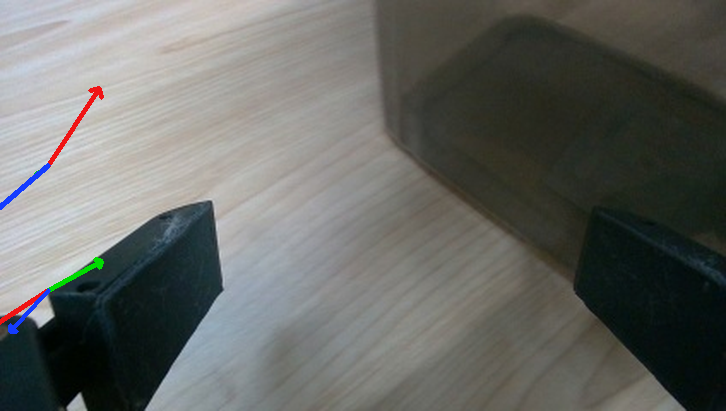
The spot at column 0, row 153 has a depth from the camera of 157mm.
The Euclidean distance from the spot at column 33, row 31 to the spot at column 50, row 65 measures 33mm.
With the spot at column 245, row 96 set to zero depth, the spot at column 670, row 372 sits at -105mm.
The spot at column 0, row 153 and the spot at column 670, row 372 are 235mm apart.
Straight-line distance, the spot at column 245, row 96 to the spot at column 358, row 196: 76mm.
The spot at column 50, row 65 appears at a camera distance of 184mm.
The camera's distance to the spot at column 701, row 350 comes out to 63mm.
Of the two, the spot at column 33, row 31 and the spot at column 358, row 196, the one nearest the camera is the spot at column 358, row 196.
